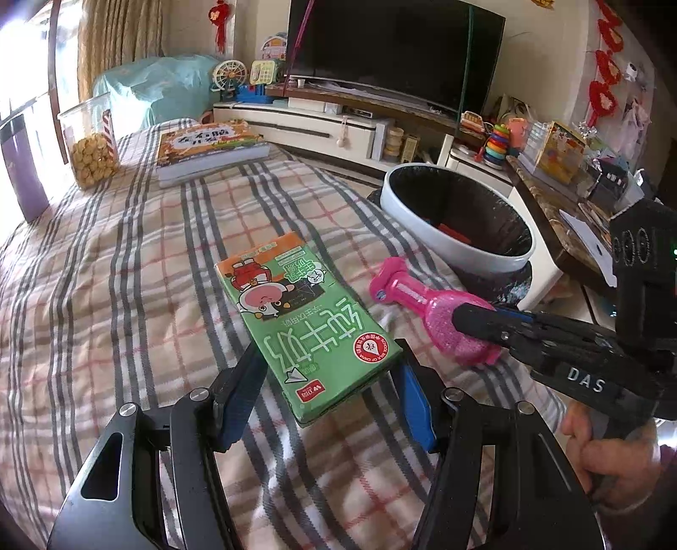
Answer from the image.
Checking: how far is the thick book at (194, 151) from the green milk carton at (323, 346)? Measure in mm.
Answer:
330 mm
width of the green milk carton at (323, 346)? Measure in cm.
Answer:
4.3 cm
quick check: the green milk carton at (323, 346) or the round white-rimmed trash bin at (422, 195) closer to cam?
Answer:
the green milk carton
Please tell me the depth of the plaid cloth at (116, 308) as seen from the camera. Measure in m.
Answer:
0.153 m
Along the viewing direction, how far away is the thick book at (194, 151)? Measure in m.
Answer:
0.291 m
